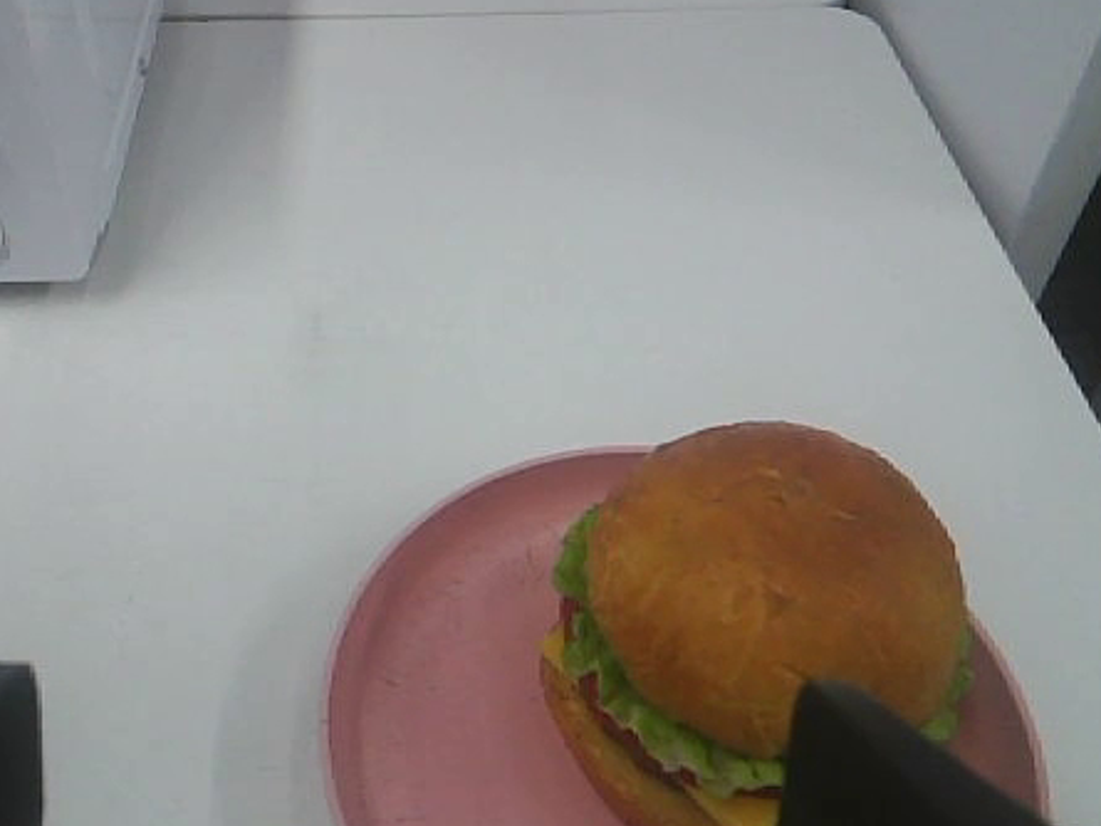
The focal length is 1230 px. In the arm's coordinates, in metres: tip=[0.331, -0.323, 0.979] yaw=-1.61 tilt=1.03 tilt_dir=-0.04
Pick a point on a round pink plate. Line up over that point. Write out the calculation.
Round pink plate: pixel (451, 817)
Spot straight below the gripper: below the image
Offset right in the image ≈ 0.012 m
Offset up in the image ≈ 0.088 m
Image right, in the arm's axes = (cos(yaw), sin(yaw)) = (cos(-1.61), sin(-1.61)) = (-0.039, -0.999)
Image up, in the arm's axes = (-sin(yaw), cos(yaw)) = (0.999, -0.039)
Move = offset right · image right + offset up · image up = 0.012 · (-0.039, -0.999) + 0.088 · (0.999, -0.039) = (0.087, -0.015) m
Target = tip + move = (0.331, -0.323) + (0.087, -0.015) = (0.418, -0.338) m
Distance to move = √(0.087² + (-0.015)²) = 0.088 m
Lined up before the move (within 0.02 m)? 0.088 ≥ 0.02, so no
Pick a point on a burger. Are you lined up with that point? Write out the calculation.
Burger: pixel (760, 594)
Spot straight below the gripper: below the image
Offset right in the image ≈ 0.088 m
Offset up in the image ≈ 0.110 m
Image right, in the arm's axes = (cos(yaw), sin(yaw)) = (cos(-1.61), sin(-1.61)) = (-0.039, -0.999)
Image up, in the arm's axes = (-sin(yaw), cos(yaw)) = (0.999, -0.039)
Move = offset right · image right + offset up · image up = 0.088 · (-0.039, -0.999) + 0.110 · (0.999, -0.039) = (0.106, -0.092) m
Target = tip + move = (0.331, -0.323) + (0.106, -0.092) = (0.437, -0.415) m
Distance to move = √(0.106² + (-0.092)²) = 0.140 m
Lined up (within 0.02 m)? 0.140 ≥ 0.02, so no
